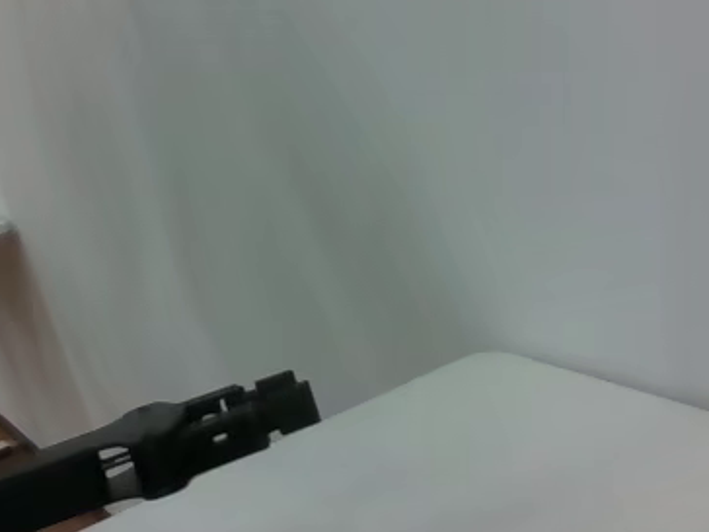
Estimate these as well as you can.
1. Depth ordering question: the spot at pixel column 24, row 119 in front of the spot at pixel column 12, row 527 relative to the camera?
No
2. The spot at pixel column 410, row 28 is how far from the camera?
0.810m
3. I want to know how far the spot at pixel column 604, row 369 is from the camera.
0.774m
